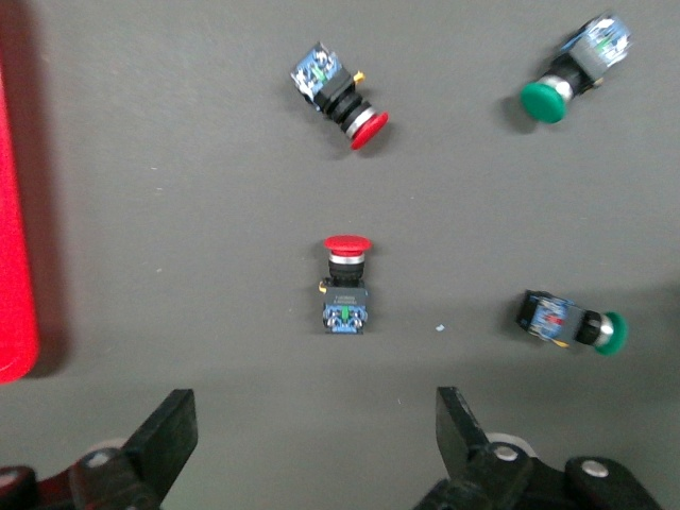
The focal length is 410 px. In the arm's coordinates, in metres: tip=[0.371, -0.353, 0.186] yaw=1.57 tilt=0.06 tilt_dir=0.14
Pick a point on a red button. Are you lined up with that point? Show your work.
Red button: pixel (345, 288)
Going straight down, the gripper lands at: (329, 303)
Gap right in the image ≈ 0.013 m
Gap up in the image ≈ 0.012 m
Image right, in the arm's axes = (cos(yaw), sin(yaw)) = (cos(1.57), sin(1.57)) = (0.001, 1.000)
Image up, in the arm's axes = (-sin(yaw), cos(yaw)) = (-1.000, 0.001)
Move = gap right × image right + gap up × image up = 0.013 × (0.001, 1.000) + 0.012 × (-1.000, 0.001) = (-0.012, 0.013) m
Target = tip + move = (0.371, -0.353) + (-0.012, 0.013) = (0.359, -0.340) m
Distance to move = √((-0.012)² + 0.013²) = 0.018 m
Lined up (within 0.02 m)? 0.018 < 0.02, so yes
